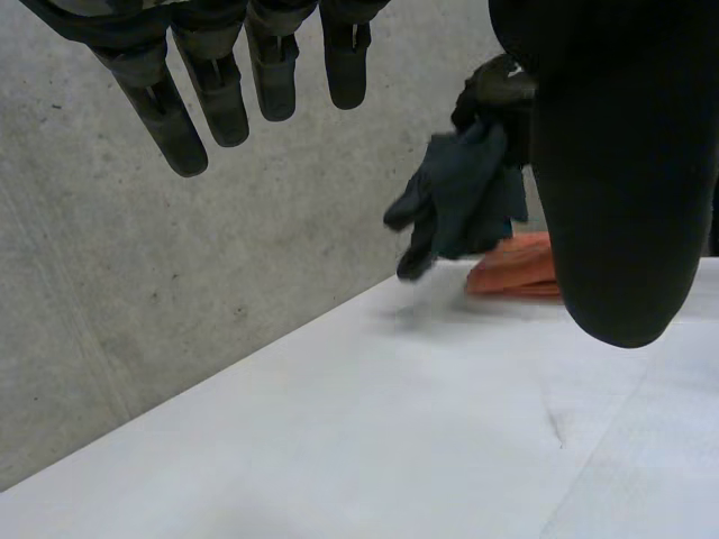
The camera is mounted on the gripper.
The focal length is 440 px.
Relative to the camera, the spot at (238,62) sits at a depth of 28.2 in.
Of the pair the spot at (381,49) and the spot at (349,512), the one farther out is the spot at (381,49).
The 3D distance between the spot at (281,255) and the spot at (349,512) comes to 19.9 in.
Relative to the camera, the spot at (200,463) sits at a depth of 18.3 in.
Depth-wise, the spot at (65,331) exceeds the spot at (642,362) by 5.7 in.
